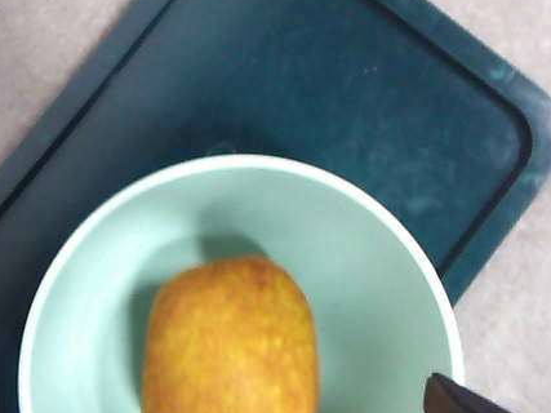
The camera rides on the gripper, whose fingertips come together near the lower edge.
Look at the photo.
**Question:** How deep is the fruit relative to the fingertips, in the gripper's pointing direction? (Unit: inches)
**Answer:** Roughly 1.7 in.

